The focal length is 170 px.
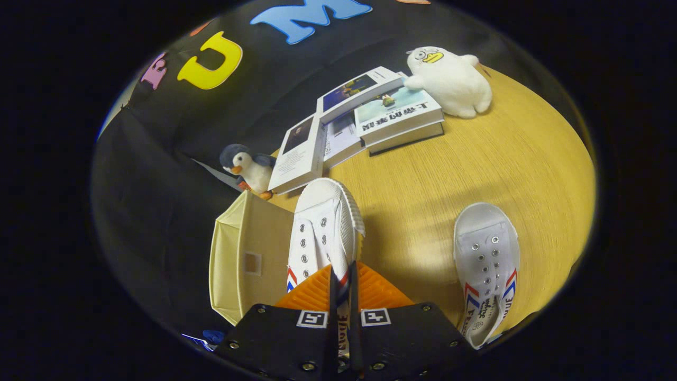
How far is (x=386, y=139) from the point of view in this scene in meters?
0.31

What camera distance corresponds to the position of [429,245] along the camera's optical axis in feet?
0.73

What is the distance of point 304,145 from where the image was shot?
42.3cm

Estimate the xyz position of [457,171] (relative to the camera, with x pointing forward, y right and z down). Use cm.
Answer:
(23.8, 18.7, -4.8)

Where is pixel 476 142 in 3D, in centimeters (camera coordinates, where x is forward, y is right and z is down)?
(23.0, 23.8, -11.3)

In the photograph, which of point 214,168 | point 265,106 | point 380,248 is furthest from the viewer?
point 214,168

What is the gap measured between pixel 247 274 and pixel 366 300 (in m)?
0.19

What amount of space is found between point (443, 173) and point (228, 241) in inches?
19.31

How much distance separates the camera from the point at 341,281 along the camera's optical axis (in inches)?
4.52

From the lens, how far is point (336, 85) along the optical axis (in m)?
0.54

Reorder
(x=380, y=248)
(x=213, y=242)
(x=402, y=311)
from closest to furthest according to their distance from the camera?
1. (x=402, y=311)
2. (x=380, y=248)
3. (x=213, y=242)

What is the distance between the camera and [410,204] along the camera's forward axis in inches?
10.59

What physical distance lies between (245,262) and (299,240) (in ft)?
0.36

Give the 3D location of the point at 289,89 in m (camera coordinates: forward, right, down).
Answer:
(0.534, -0.215, -0.486)

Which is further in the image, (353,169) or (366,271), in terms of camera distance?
(353,169)

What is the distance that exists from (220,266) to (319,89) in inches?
29.18

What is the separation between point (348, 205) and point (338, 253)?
0.154 ft

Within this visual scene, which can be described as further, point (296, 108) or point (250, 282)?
point (296, 108)

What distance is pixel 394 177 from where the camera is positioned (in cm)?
30.9

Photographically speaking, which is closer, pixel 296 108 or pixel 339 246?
pixel 339 246

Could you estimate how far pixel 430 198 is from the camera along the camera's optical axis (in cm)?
25.2

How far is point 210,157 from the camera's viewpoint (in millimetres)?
769

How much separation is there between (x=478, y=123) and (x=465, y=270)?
0.31 meters
